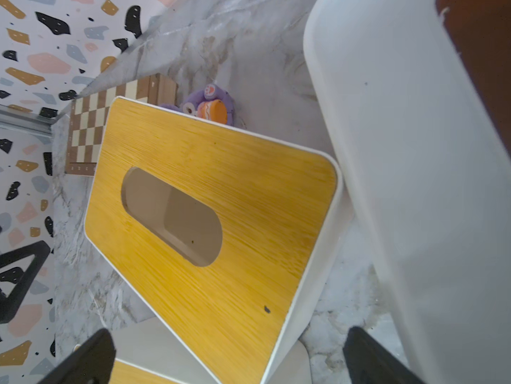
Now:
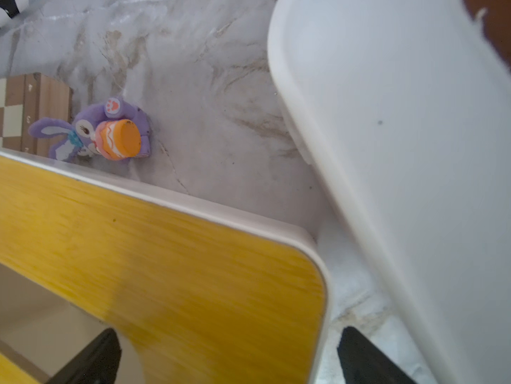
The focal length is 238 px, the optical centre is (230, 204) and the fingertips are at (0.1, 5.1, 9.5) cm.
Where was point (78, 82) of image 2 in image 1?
[182, 78]
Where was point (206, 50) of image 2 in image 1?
[280, 42]
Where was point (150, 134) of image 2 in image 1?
[233, 112]
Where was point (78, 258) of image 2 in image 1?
[191, 166]
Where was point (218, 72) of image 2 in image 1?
[290, 58]
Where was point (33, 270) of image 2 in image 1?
[164, 174]
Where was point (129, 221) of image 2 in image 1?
[223, 143]
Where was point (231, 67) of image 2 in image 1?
[300, 53]
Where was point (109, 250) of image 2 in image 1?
[209, 161]
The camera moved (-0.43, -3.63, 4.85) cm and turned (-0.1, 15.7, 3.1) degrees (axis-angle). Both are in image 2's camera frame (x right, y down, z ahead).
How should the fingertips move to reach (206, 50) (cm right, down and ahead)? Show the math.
Same point in image 1: (280, 42)
Lens distortion: small
Without the rotation = (280, 42) rotated by (0.1, -15.7, -3.1) degrees = (205, 43)
Disparity in y = 43 − 50 = -7 px, too small to triangulate
Estimated depth ≈ 18.2 cm
Right of the camera ≈ -1.8 cm
Down from the camera ≈ -10.9 cm
Offset = (right, down, depth) − fingertips = (-1.8, -10.9, 18.2) − (0.1, 5.1, 9.5) = (-1.9, -16.0, 8.7) cm
Would the fingertips close on that exact spot? no
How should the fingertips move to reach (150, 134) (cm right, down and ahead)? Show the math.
Same point in image 1: (233, 112)
Lens distortion: small, but non-square pixels can throw off triangulation
Estimated depth ≈ 19.6 cm
Right of the camera ≈ -6.5 cm
Down from the camera ≈ -5.4 cm
Offset = (right, down, depth) − fingertips = (-6.5, -5.4, 19.6) − (0.1, 5.1, 9.5) = (-6.6, -10.5, 10.1) cm
Would the fingertips close on that exact spot? no
